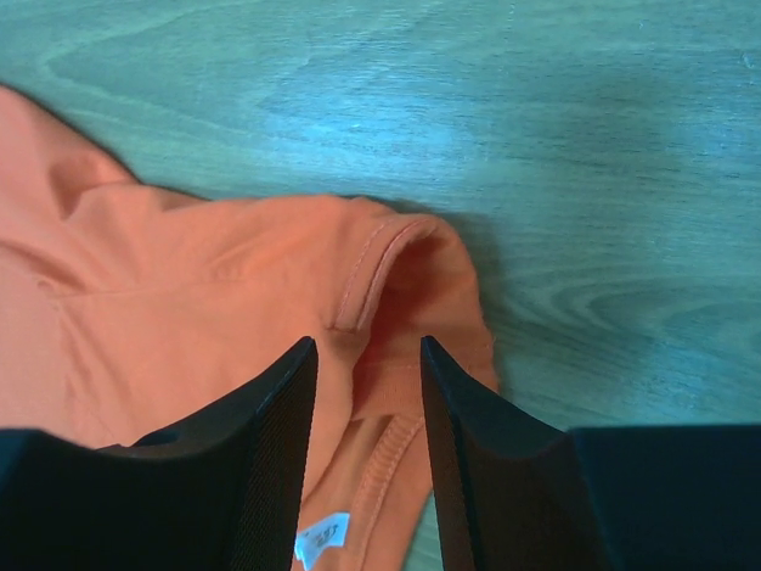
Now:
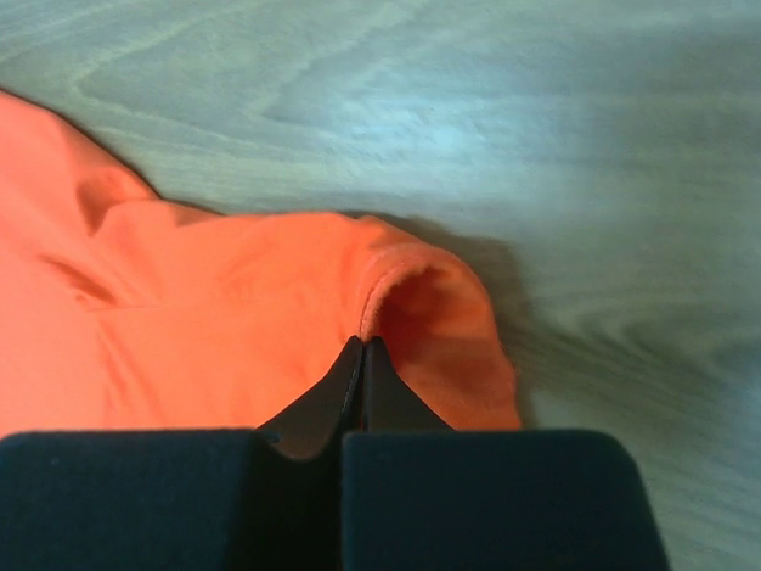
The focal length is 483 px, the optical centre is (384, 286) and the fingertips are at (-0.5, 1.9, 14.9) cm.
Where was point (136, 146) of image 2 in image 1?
[115, 130]
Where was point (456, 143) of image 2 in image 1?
[447, 139]
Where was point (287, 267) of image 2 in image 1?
[277, 250]
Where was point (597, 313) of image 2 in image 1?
[568, 290]
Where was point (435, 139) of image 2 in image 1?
[428, 135]
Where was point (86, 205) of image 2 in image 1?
[58, 188]
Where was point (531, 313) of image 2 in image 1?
[510, 292]
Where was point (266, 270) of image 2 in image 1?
[255, 254]
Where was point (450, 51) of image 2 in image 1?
[445, 58]
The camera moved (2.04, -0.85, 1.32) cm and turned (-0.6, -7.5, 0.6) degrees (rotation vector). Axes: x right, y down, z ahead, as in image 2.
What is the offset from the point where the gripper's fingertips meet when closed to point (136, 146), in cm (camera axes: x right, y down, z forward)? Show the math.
Match in image 1: (115, 130)
Lens distortion: small
With the camera's turn undone = (115, 130) rotated by (0.6, 7.5, -0.6) degrees = (190, 136)
Shift in x = 190 − 136 = 54 px
Pixels from centre = 190 − 384 = -194 px
Depth = (focal length × move right − pixels from centre × move ahead) / shift = (483 × 2.04 − (-194) × 1.32) / 54 = (985.32 − (-256.08)) / 54 = 1241.4 / 54 = 23.0 cm
Right of the camera = (x − centre x) × depth / focal length = (136 − 384) × 23.0 / 483 = -11.8 cm
Down from the camera = (y − centre y) × depth / focal length = (146 − 286) × 23.0 / 483 = -6.7 cm
Offset = (right, down, depth) − fingertips = (-11.8, -6.7, 23.0) − (-0.5, 1.9, 14.9) = (-11.3, -8.6, 8.1) cm
If I closed now, would that point be between the fingertips? no
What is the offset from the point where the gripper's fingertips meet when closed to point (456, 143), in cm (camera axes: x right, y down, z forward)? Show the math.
Match in image 1: (447, 139)
Lens distortion: small
With the camera's turn undone = (447, 139) rotated by (0.6, 7.5, -0.6) degrees = (511, 129)
Shift in x = 511 − 456 = 55 px
Pixels from centre = 511 − 384 = 127 px
Depth = (focal length × move right − pixels from centre × move ahead) / shift = (483 × 2.04 − 127 × 1.32) / 55 = (985.32 − 167.64) / 55 = 817.68 / 55 = 14.9 cm
Right of the camera = (x − centre x) × depth / focal length = (456 − 384) × 14.9 / 483 = 2.2 cm
Down from the camera = (y − centre y) × depth / focal length = (143 − 286) × 14.9 / 483 = -4.4 cm
Offset = (right, down, depth) − fingertips = (2.2, -4.4, 14.9) − (-0.5, 1.9, 14.9) = (2.7, -6.3, 0.0) cm
If I closed now, would that point be between the fingertips? no
